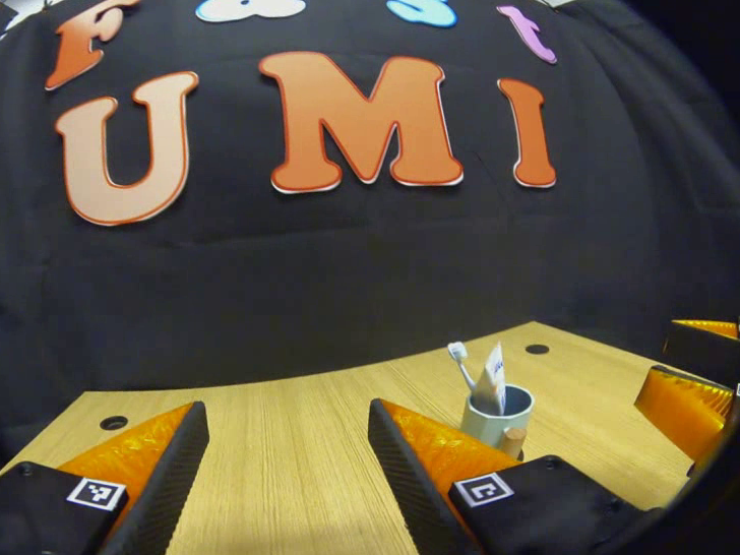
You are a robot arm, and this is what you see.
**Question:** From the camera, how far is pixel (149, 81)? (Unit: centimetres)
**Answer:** 41.7 cm

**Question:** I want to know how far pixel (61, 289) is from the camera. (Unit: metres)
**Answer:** 0.442 m

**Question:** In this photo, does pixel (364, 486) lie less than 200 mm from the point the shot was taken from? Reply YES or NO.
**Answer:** NO

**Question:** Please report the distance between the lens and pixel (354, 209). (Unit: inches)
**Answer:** 23.4 in

